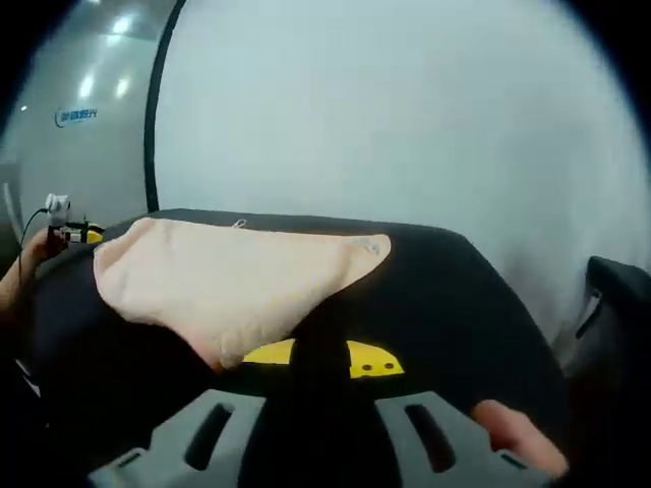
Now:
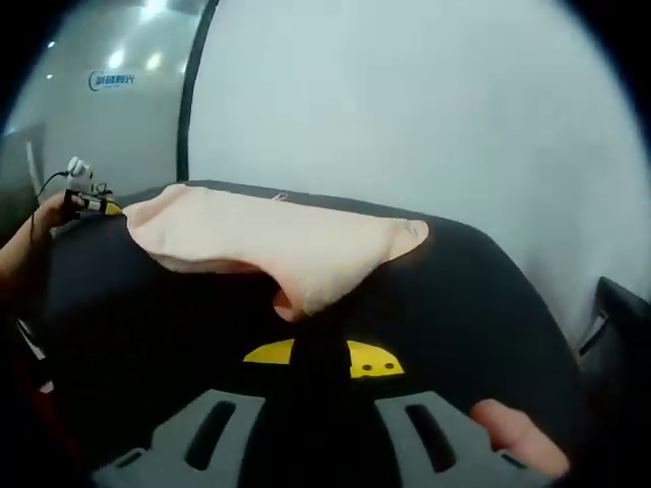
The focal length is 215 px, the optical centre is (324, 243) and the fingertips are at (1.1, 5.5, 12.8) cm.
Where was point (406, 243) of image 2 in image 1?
[363, 265]
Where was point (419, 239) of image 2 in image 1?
[379, 258]
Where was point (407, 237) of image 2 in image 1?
[365, 257]
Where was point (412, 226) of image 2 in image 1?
[372, 243]
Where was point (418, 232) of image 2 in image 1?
[379, 249]
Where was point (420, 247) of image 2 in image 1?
[378, 269]
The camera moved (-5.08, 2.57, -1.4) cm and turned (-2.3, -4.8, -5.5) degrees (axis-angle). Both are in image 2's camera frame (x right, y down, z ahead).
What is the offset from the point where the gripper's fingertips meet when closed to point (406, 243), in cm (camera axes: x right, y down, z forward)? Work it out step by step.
In image 1: (363, 265)
Lens distortion: too large to triangulate
Depth by eye ≈ 29.4 cm
Right of the camera ≈ 11.8 cm
Down from the camera ≈ 0.0 cm
From the fingertips = (right, down, depth) − fingertips = (11.8, 0.0, 29.4) − (1.1, 5.5, 12.8) = (10.7, -5.5, 16.6) cm
Between the fingers? no
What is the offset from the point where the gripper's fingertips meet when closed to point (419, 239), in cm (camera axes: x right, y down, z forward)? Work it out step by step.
In image 1: (379, 258)
Lens distortion: too large to triangulate
Depth by eye ≈ 31.5 cm
Right of the camera ≈ 14.9 cm
Down from the camera ≈ -0.6 cm
From the fingertips = (right, down, depth) − fingertips = (14.9, -0.6, 31.5) − (1.1, 5.5, 12.8) = (13.8, -6.1, 18.7) cm
Between the fingers? no
